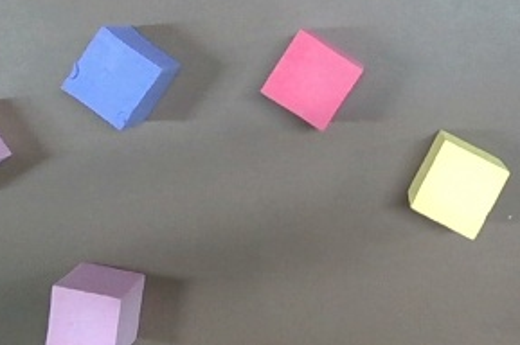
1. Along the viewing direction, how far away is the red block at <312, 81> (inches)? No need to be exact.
The red block at <312, 81> sits about 21 inches away.
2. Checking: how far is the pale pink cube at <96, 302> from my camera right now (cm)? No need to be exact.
Approximately 58 centimetres.
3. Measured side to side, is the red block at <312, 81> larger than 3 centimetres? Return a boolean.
True
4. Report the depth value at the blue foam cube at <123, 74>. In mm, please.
Roughly 551 millimetres.
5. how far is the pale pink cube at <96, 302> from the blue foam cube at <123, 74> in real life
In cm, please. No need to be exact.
approx 19 centimetres
